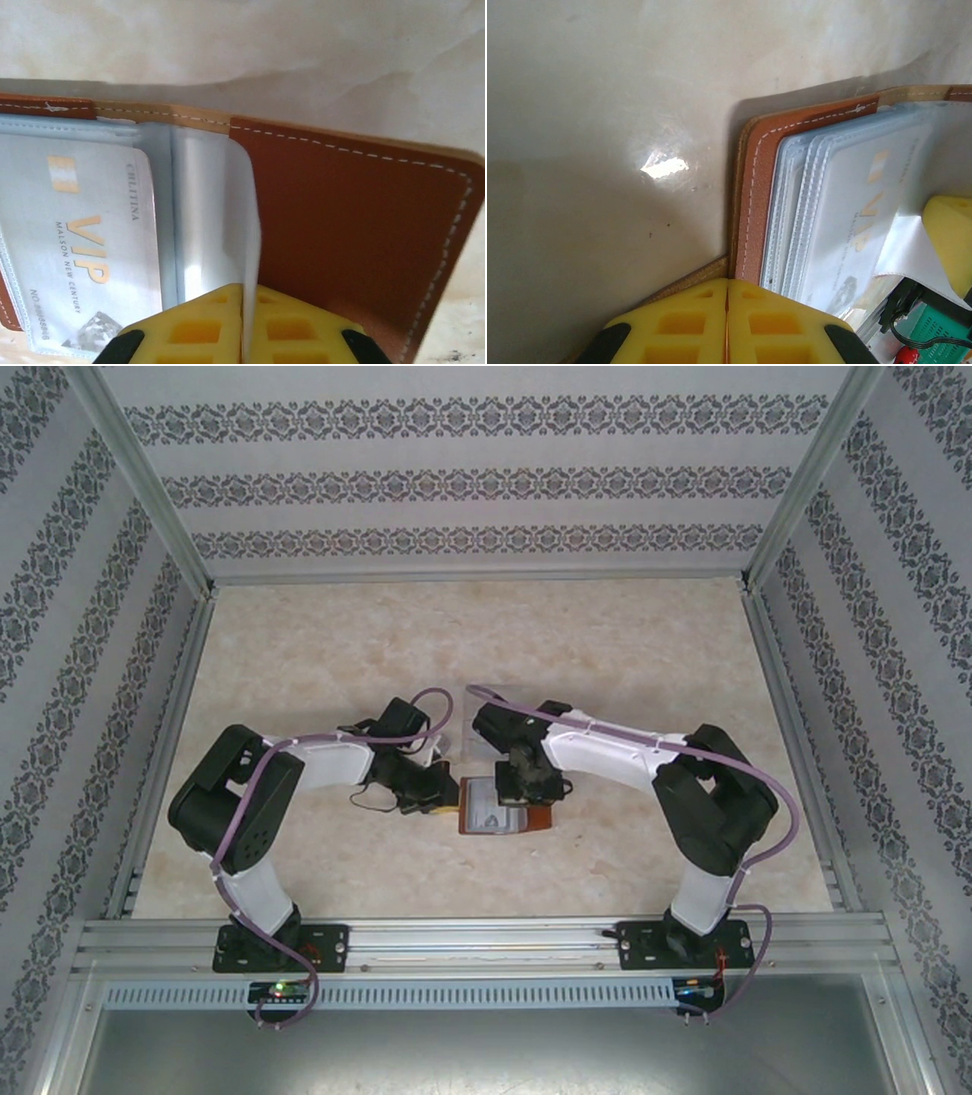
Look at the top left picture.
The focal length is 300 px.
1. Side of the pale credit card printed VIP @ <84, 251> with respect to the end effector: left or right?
Should be left.
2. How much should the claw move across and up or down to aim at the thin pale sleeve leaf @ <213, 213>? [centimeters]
Shift 1.0 cm to the left and 2.2 cm up.
